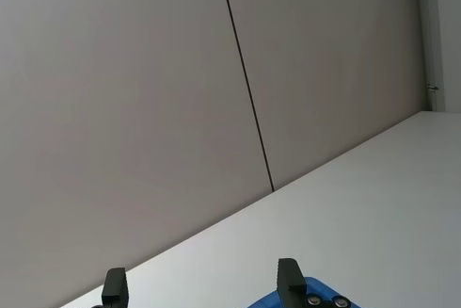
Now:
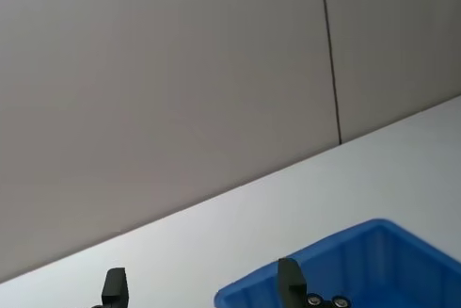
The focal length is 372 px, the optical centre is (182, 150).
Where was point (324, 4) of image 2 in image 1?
[243, 59]
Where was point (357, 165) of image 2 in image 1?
[291, 211]
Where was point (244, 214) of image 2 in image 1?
[181, 275]
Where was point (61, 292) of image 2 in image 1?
out of view
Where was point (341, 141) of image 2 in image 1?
[273, 188]
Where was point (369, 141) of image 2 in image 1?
[301, 185]
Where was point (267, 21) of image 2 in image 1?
[189, 78]
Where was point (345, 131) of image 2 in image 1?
[278, 177]
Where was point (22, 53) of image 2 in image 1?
out of view
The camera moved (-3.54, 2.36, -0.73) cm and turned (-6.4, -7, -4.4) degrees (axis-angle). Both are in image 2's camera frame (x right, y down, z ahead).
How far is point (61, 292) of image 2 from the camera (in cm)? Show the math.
In image 1: out of view, so can't triangulate
Depth ≈ 44.3 cm
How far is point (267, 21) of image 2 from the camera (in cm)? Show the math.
In image 1: (189, 78)
Lens distortion: small
Corrected for the turn = (189, 78) rotated by (6.4, 7, 4.4) degrees = (243, 35)
Shift in x = 243 − 267 = -24 px
Pixels from centre = 243 − 182 = 61 px
Depth = (focal length × move right − pixels from centre × move ahead) / shift = (372 × (-3.54) − 61 × (-0.73)) / (-24) = (-1316.88 − (-44.53)) / (-24) = -1272.35 / (-24) = 53.0 cm
